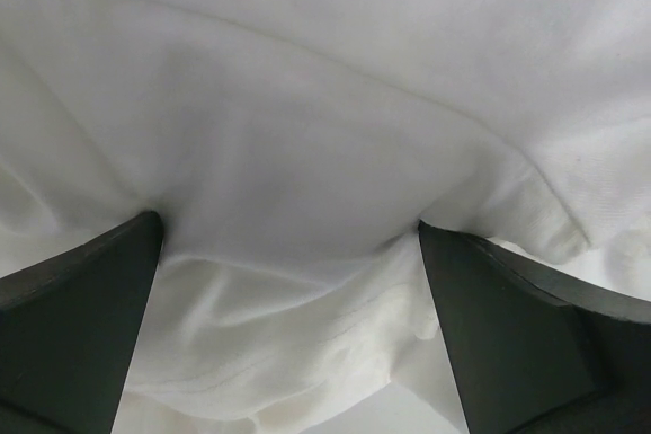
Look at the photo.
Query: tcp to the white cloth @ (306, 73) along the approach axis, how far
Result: around 1.4 cm
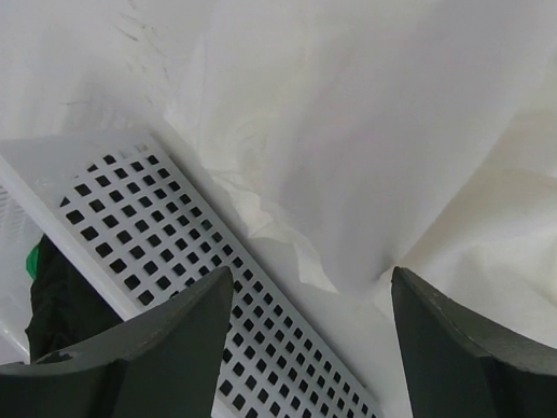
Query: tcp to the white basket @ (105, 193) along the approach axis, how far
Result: around 7.4 cm
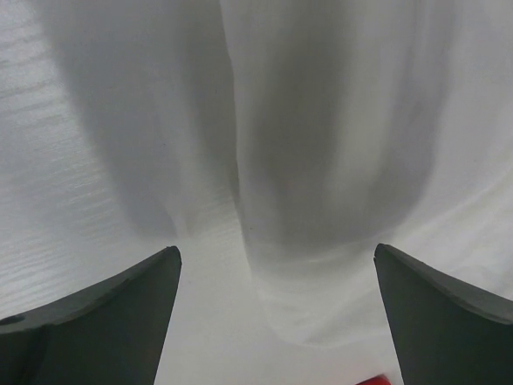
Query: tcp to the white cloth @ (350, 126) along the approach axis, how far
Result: around 2.8 cm
